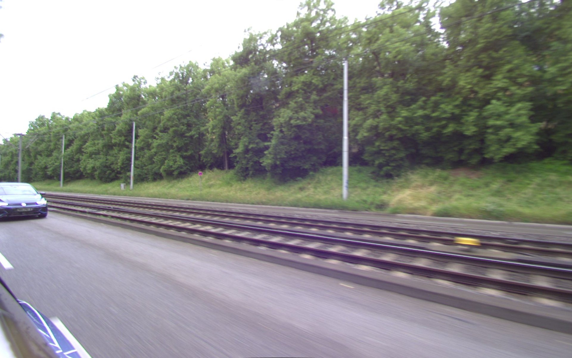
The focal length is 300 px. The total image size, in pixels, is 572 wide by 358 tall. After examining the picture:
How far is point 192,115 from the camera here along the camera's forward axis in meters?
40.7

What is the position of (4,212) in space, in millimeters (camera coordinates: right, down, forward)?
(-11413, 1377, 12215)

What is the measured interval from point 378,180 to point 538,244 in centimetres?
1503

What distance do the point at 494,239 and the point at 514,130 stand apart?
11935 mm

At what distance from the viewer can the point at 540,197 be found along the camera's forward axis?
1545 centimetres

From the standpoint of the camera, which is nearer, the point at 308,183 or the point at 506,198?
the point at 506,198

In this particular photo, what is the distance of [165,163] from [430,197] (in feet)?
110

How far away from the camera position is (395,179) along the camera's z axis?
22.2 meters

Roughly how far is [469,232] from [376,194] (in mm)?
11613

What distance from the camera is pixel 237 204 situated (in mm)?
27179

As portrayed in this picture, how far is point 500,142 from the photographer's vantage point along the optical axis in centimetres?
1773

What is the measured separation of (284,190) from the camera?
2636 centimetres

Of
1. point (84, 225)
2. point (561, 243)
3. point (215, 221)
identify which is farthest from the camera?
point (215, 221)

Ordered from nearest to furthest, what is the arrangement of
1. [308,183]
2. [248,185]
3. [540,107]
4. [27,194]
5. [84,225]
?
[84,225] < [27,194] < [540,107] < [308,183] < [248,185]

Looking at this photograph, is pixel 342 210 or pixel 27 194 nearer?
pixel 27 194

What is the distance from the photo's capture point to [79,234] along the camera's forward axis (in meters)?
8.50

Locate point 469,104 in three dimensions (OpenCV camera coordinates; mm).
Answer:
(12785, -4822, 20183)

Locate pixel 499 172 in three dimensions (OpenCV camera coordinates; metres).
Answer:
(13.92, -0.31, 18.98)

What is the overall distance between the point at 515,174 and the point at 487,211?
406cm

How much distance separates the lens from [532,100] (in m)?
19.5

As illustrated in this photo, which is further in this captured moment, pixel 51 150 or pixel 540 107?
pixel 51 150

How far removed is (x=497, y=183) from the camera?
17560mm

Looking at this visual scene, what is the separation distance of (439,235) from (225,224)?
764cm
